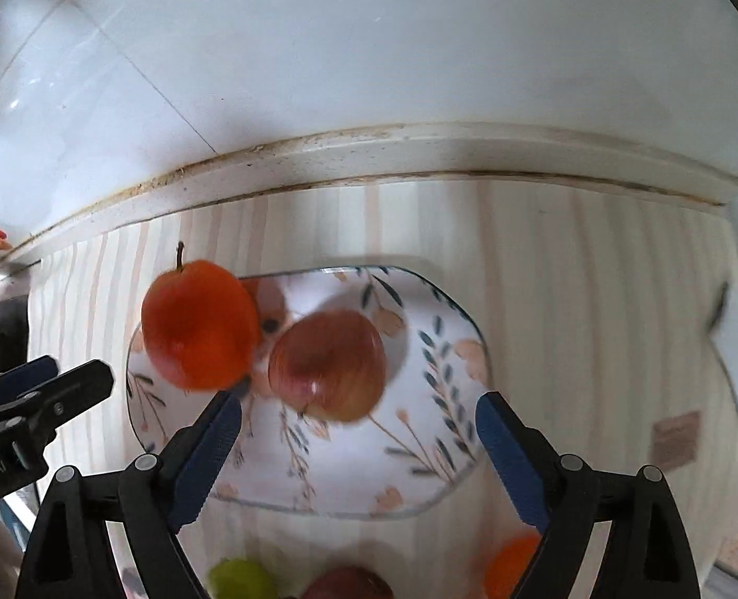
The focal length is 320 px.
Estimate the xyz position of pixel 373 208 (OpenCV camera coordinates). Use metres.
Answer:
(0.003, -0.069, 0.239)

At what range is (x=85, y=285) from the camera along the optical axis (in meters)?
0.28

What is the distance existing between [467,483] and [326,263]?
18.7cm

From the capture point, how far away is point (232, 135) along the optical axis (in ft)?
0.66

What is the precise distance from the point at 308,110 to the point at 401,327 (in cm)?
15.7

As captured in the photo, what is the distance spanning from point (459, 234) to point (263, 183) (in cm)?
16.2

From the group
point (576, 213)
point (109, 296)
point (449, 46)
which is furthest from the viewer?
point (109, 296)

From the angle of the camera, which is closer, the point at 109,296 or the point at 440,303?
the point at 440,303

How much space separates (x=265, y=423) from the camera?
20.9 centimetres

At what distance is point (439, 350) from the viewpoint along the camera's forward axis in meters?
0.20

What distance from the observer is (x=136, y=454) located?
22.5cm

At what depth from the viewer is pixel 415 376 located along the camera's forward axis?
0.657ft

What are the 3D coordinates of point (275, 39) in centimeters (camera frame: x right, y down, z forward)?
(-4.7, -13.8, 12.4)

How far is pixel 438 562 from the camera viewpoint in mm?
174

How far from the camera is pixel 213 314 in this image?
0.16 metres

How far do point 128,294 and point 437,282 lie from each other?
29.5 centimetres

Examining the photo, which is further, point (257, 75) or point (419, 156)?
point (419, 156)
